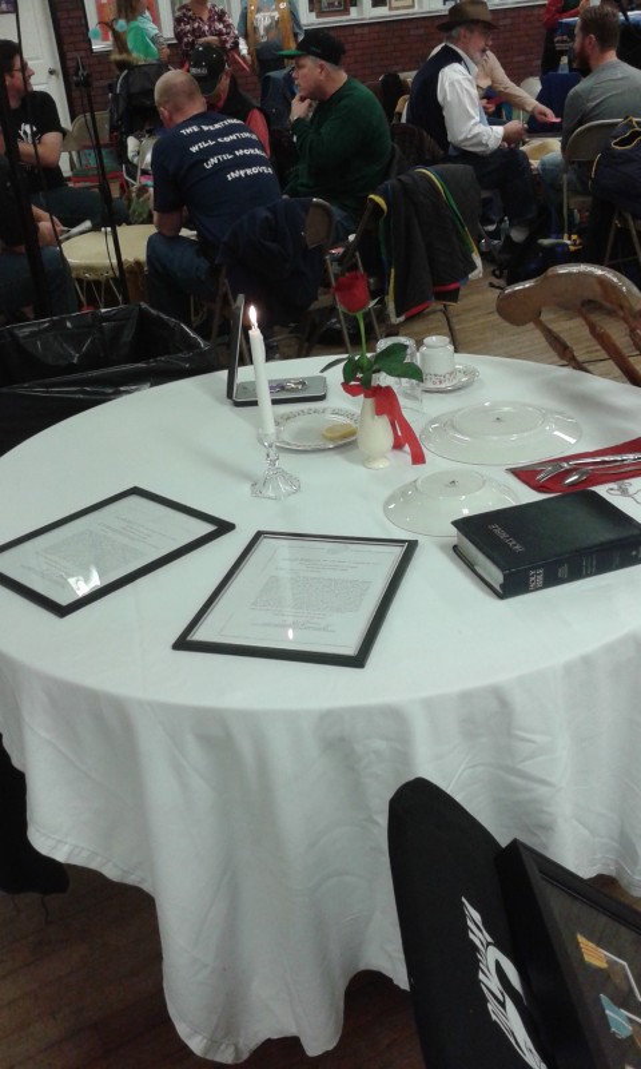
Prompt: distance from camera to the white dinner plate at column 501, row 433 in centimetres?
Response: 198 cm

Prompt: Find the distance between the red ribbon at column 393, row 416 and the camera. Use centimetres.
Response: 192 cm

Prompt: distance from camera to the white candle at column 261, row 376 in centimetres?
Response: 183 cm

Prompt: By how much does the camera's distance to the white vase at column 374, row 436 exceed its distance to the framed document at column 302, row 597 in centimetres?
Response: 29 cm

